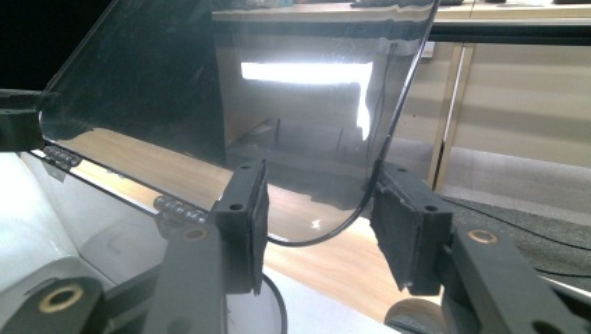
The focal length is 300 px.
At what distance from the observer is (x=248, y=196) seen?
0.076 metres

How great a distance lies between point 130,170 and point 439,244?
16.7cm

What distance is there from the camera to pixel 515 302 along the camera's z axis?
0.155ft

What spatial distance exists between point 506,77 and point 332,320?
3.741ft

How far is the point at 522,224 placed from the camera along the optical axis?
1.189 m

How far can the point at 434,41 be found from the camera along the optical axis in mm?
750

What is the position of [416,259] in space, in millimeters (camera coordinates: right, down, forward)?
(28, 22, 71)

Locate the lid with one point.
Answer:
(244, 105)

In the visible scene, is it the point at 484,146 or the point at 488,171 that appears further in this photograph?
the point at 488,171

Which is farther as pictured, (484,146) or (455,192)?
(455,192)

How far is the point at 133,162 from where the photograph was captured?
0.178 m

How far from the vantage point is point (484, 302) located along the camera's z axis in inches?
2.00

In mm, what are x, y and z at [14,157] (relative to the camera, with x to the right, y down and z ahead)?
(-177, -5, 190)

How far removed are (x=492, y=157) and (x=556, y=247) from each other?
0.497m

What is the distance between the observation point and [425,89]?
3.726ft

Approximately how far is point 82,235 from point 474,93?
47.74 inches

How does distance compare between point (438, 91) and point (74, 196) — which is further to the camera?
point (438, 91)

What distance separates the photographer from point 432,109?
116.2cm
